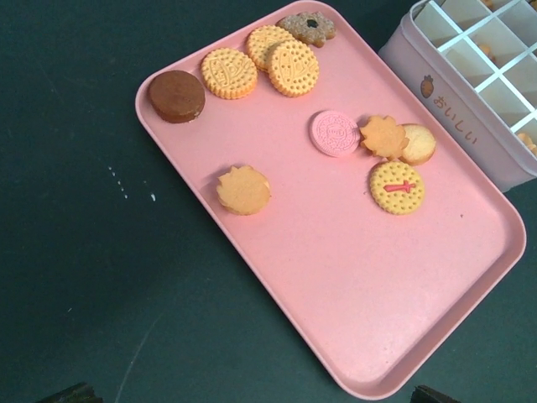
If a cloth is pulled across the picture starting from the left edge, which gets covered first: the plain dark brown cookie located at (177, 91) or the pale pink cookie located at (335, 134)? the plain dark brown cookie
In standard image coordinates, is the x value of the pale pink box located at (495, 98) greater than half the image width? yes
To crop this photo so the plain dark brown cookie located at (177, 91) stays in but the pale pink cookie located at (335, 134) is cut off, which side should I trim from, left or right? right
